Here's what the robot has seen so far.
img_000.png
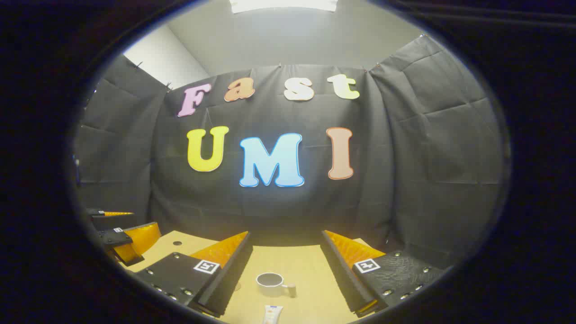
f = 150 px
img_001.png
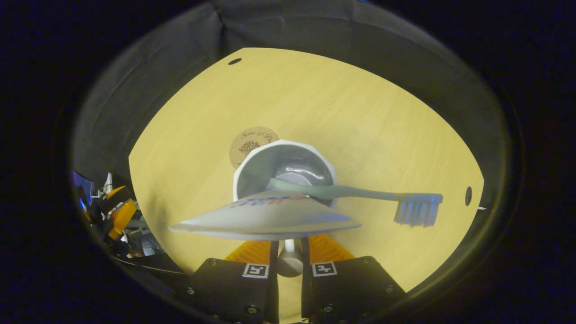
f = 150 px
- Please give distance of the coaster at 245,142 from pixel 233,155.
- Approximately 3.5 cm.
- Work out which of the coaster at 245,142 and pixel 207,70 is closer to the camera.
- The coaster at 245,142 is nearer.
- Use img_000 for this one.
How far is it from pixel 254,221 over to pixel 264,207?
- Best guess: 11.0 cm.
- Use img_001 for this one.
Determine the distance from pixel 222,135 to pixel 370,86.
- Around 35.8 cm.
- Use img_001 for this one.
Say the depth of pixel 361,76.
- That's 26.7 cm.
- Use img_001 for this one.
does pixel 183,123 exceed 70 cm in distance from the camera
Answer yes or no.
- No
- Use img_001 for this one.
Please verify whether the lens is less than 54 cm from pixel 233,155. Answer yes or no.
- Yes
